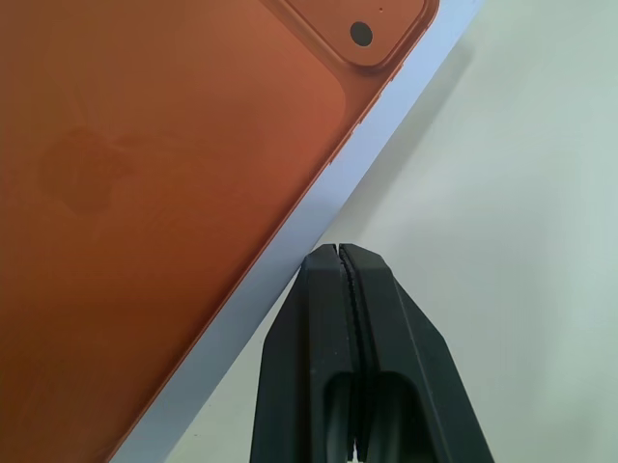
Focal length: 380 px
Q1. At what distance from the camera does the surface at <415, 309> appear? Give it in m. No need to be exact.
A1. Looks like 0.07 m.

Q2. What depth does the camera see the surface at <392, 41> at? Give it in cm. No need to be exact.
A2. 11 cm or so.

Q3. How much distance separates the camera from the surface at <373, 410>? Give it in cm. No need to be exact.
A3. 6 cm.

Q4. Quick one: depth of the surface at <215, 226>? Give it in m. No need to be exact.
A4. About 0.09 m from the camera.

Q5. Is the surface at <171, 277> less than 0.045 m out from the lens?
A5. no

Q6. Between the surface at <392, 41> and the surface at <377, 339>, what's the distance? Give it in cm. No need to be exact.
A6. I'd say 9 cm.

